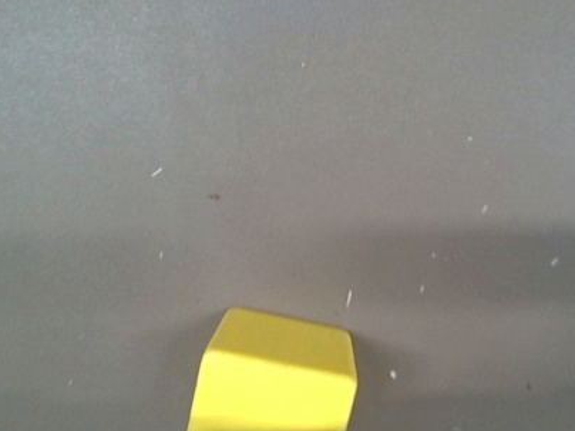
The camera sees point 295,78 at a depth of 21 cm.
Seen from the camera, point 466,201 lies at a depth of 21 cm.
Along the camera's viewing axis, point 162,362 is 22 cm out.
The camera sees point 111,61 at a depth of 21 cm.
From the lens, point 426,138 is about 20 cm away.
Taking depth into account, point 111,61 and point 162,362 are 12 cm apart.
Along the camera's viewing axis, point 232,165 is 21 cm out.
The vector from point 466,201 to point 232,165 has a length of 9 cm.
